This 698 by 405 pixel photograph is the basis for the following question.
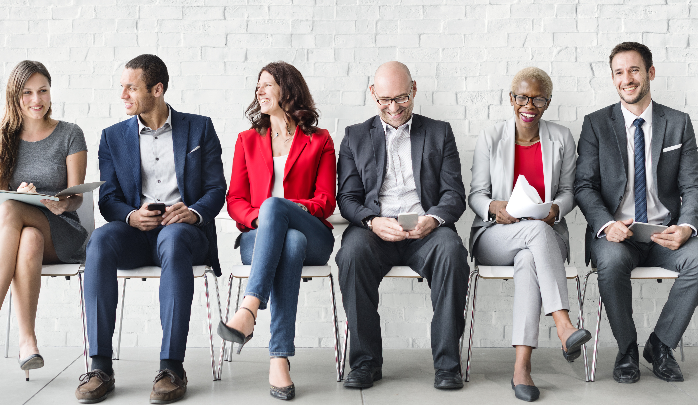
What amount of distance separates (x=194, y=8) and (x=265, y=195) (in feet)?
3.99

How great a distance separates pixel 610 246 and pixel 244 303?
1573 mm

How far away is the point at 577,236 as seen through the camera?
331cm

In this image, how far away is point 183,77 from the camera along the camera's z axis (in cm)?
324

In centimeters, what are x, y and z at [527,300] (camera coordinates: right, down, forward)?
(71, 39, 245)

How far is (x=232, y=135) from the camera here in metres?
3.26

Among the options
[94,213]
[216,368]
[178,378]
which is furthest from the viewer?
[94,213]

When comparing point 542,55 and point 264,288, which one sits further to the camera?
point 542,55

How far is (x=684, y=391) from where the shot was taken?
243 centimetres

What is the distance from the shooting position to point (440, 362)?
247cm

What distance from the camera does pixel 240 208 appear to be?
8.88 feet

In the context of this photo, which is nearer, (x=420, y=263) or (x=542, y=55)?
(x=420, y=263)

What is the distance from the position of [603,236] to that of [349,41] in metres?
1.59

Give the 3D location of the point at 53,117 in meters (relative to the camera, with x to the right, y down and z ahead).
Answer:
(-1.56, -0.45, 3.23)

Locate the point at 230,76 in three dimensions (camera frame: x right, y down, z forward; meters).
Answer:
(-0.62, -0.66, 3.25)

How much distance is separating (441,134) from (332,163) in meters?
0.52

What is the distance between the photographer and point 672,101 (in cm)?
329

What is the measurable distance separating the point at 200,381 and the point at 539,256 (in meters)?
1.48

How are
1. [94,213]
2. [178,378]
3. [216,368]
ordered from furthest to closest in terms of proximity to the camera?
[94,213], [216,368], [178,378]

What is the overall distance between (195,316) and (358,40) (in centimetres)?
171

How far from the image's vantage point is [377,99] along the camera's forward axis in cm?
279

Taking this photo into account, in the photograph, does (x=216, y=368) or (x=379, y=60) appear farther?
(x=379, y=60)

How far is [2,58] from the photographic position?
10.6 ft
